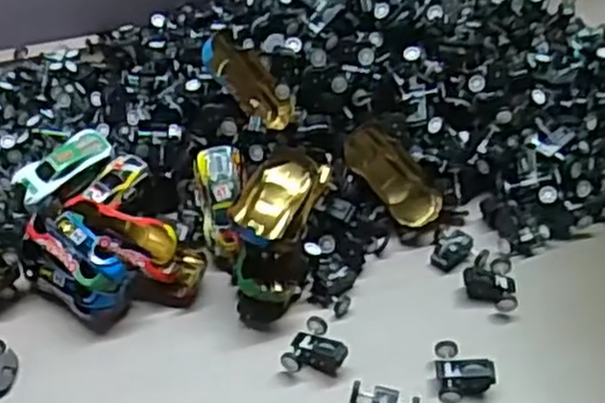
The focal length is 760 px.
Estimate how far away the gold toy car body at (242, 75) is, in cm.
43.6
